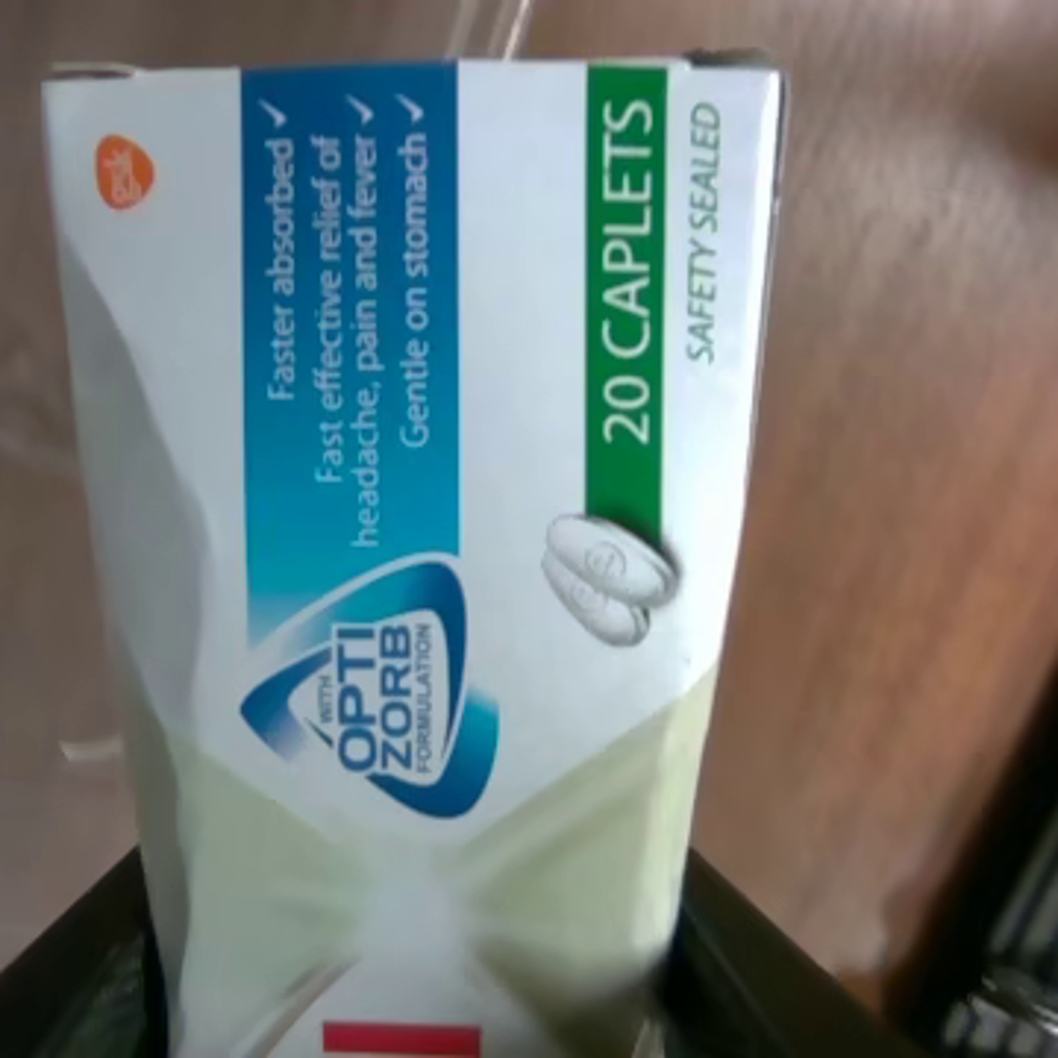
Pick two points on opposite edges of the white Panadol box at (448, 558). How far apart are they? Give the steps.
Actual size ~ 4.5 cm
Opposite edges: (101, 561), (733, 557)
Size in pixels = sqrt((733 - 101)**2 + (561 - 557)**2) = 632 px
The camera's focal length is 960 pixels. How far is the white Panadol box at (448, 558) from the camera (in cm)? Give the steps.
Distance from the camera = focal length * actual size / size in pixels = 960 * 4.5 / 632 = 6.8 cm
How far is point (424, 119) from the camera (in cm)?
6.3
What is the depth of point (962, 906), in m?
0.372
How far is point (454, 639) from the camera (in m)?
0.067
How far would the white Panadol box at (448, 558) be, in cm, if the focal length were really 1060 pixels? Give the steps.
Distance from the camera = focal length * actual size / size in pixels = 1060 * 4.5 / 632 = 7.5 cm
